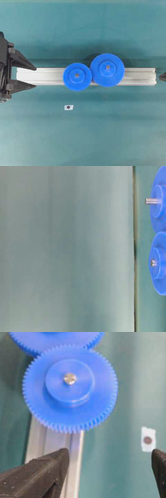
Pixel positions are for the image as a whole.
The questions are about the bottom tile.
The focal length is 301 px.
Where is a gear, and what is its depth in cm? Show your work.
Location: (71, 388)
Opposite edges: (22, 389), (117, 389)
Span in pixels = 117 − 22 = 95 px
Real span ≈ 9.9 cm
Distance = focal length × real span ÷ span in pixels = 301 × 9.9 ÷ 95 = 31.4 cm
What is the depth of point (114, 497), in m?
0.349
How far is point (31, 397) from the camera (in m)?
0.313
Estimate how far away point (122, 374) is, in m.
0.405
